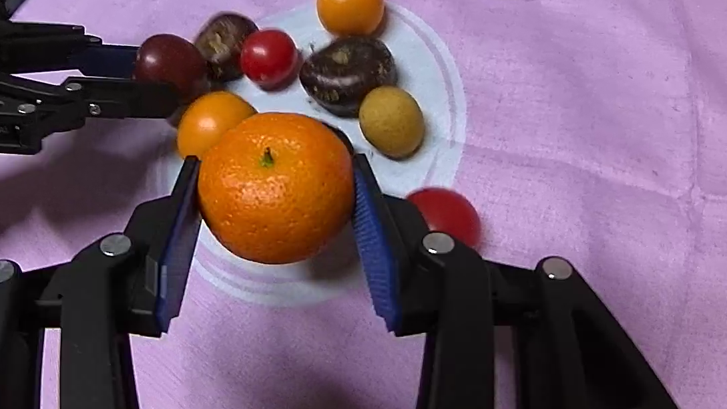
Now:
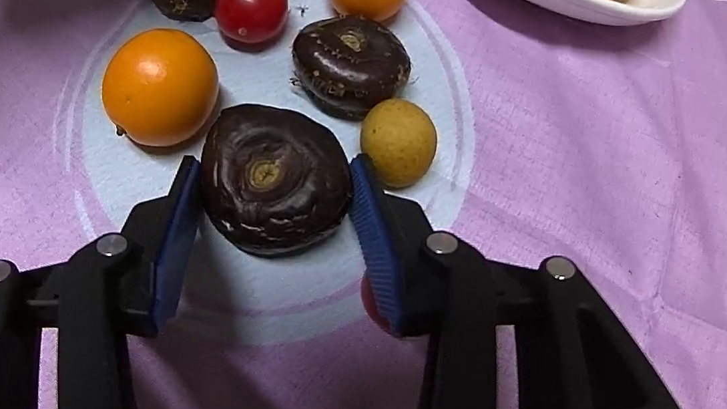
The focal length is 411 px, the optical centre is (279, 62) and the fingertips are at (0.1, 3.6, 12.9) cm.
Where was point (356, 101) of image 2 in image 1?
[352, 101]
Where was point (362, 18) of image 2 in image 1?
[349, 36]
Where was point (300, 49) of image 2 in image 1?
[302, 75]
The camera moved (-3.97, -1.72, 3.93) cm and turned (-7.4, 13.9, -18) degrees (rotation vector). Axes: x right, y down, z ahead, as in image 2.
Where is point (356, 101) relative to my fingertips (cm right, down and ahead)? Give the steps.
Same point in image 1: (352, 101)
Lens distortion: small
Without the rotation = (352, 101) rotated by (7.4, -13.9, 18) degrees = (246, 53)
Shift in x = 246 - 356 = -110 px
Pixels from centre = 246 - 279 = -33 px
Depth = (focal length · move right - pixels from centre · move ahead) / shift = (411 · (-3.97) - (-33) · 3.93) / (-110) = (-1631.67 - (-129.69)) / (-110) = -1501.98 / (-110) = 13.7 cm
Right of the camera = (x - centre x) · depth / focal length = (356 - 279) · 13.7 / 411 = 2.6 cm
Down from the camera = (y - centre y) · depth / focal length = (101 - 62) · 13.7 / 411 = 1.3 cm
From the fingertips = (right, down, depth) - fingertips = (2.6, 1.3, 13.7) - (0.1, 3.6, 12.9) = (2.5, -2.3, 0.8) cm
Would the fingertips close on that exact spot? no
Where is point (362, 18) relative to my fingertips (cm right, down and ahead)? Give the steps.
Same point in image 1: (349, 36)
Lens distortion: small
Without the rotation = (349, 36) rotated by (7.4, -13.9, 18) degrees = (263, -9)
Shift in x = 263 - 362 = -99 px
Pixels from centre = 263 - 279 = -16 px
Depth = (focal length · move right - pixels from centre · move ahead) / shift = (411 · (-3.97) - (-16) · 3.93) / (-99) = (-1631.67 - (-62.88)) / (-99) = -1568.79 / (-99) = 15.8 cm
Right of the camera = (x - centre x) · depth / focal length = (362 - 279) · 15.8 / 411 = 3.2 cm
Down from the camera = (y - centre y) · depth / focal length = (18 - 62) · 15.8 / 411 = -1.7 cm
From the fingertips = (right, down, depth) - fingertips = (3.2, -1.7, 15.8) - (0.1, 3.6, 12.9) = (3.1, -5.3, 2.9) cm
Would the fingertips close on that exact spot? no
